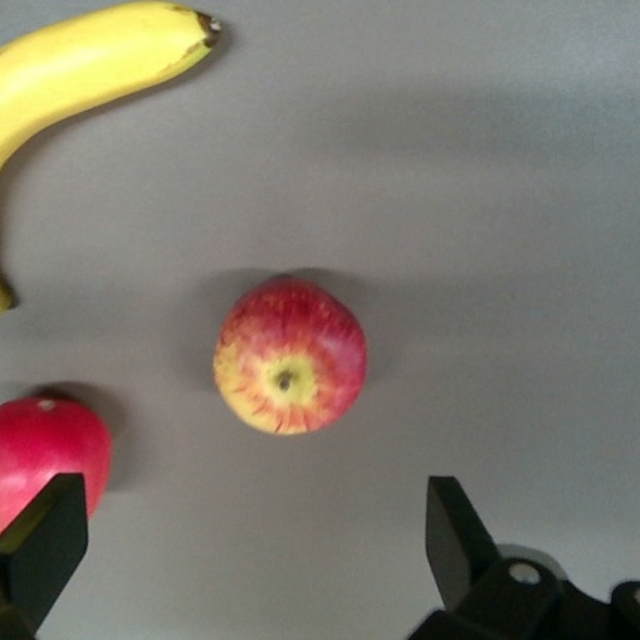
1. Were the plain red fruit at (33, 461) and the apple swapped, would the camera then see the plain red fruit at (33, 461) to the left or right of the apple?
Right
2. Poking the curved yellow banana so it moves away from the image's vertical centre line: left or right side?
Right
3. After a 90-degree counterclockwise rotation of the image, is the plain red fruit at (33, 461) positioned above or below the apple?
Below
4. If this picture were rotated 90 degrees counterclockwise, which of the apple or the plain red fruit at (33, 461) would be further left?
The apple
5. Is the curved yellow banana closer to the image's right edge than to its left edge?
No
